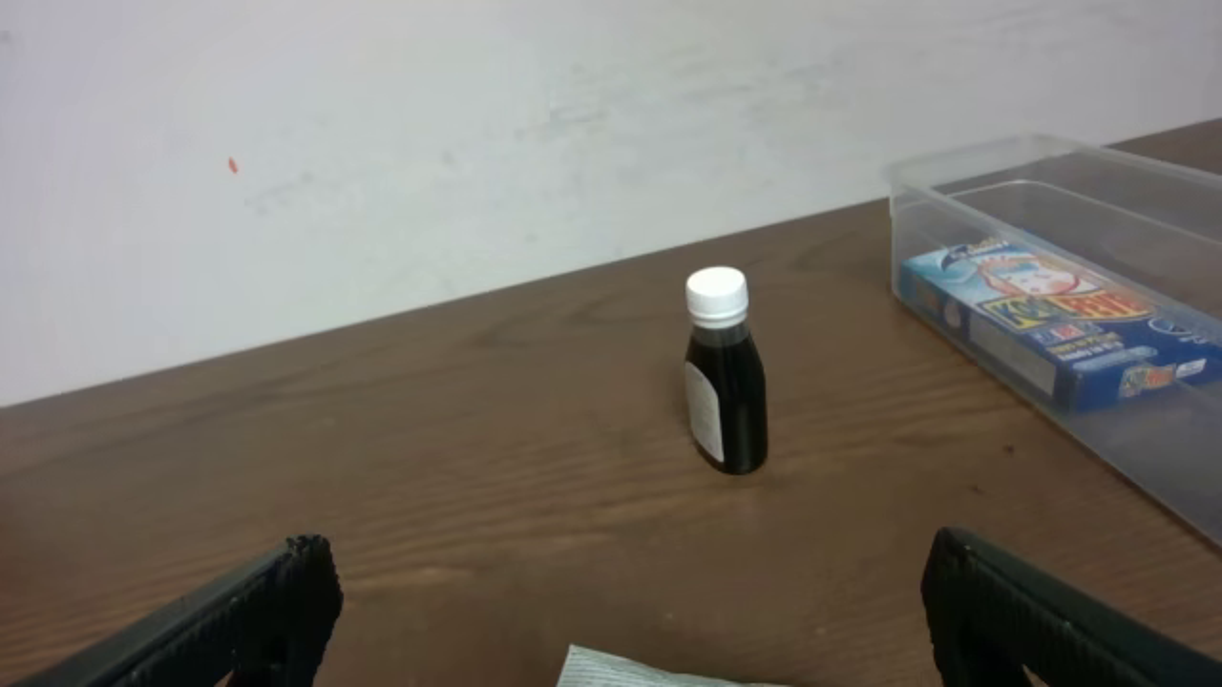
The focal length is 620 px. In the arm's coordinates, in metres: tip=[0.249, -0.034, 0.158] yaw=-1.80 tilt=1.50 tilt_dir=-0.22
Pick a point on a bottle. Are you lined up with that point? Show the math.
Bottle: pixel (728, 401)
Going straight down, the gripper lands: below the image
Offset right in the image ≈ 0.042 m
Offset up in the image ≈ 0.196 m
Image right, in the arm's axes = (cos(yaw), sin(yaw)) = (cos(-1.80), sin(-1.80)) = (-0.227, -0.974)
Image up, in the arm's axes = (-sin(yaw), cos(yaw)) = (0.974, -0.227)
Move = offset right * image right + offset up * image up = 0.042 * (-0.227, -0.974) + 0.196 * (0.974, -0.227) = (0.181, -0.085) m
New position = tip + move = (0.249, -0.034) + (0.181, -0.085) = (0.430, -0.119) m
Distance to move = sqrt(0.181^2 + (-0.085)^2) = 0.200 m
Lined up (within 0.02 m)? 0.200 >= 0.02, so no
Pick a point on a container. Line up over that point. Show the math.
Container: pixel (1066, 287)
Going straight down, the gripper lands: below the image
Offset right in the image ≈ 0.228 m
Offset up in the image ≈ 0.233 m
Image right, in the arm's axes = (cos(yaw), sin(yaw)) = (cos(-1.80), sin(-1.80)) = (-0.227, -0.974)
Image up, in the arm's axes = (-sin(yaw), cos(yaw)) = (0.974, -0.227)
Move = offset right * image right + offset up * image up = 0.228 * (-0.227, -0.974) + 0.233 * (0.974, -0.227) = (0.175, -0.275) m
New position = tip + move = (0.249, -0.034) + (0.175, -0.275) = (0.424, -0.309) m
Distance to move = sqrt(0.175^2 + (-0.275)^2) = 0.326 m
Lined up to begin with (within 0.02 m)? 0.326 >= 0.02, so no
